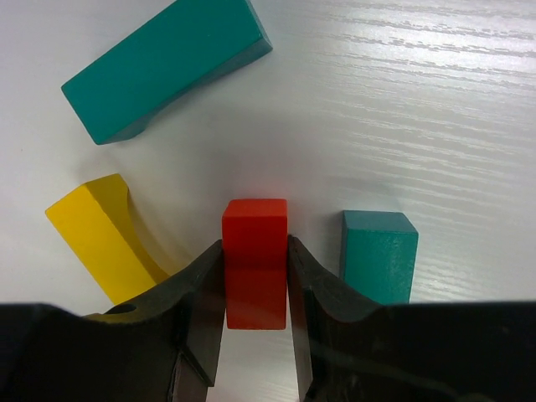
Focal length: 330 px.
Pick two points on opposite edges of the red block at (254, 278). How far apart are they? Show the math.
Real size ~ 5.6 cm
Endpoints: (254, 199), (254, 328)
Apparent size = 328 - 199 = 129 px
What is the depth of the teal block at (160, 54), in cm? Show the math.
Real size ~ 2.5 cm
Endpoints: (143, 26), (184, 92)
Apparent size = sqrt((184 - 143)**2 + (92 - 26)**2) = 78 px
Distance from the camera = focal length * real size / apparent size = 330 * 2.5 / 78 = 10.6 cm
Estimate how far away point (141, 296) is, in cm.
8.5
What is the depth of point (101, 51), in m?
0.139
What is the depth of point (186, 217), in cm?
15.5
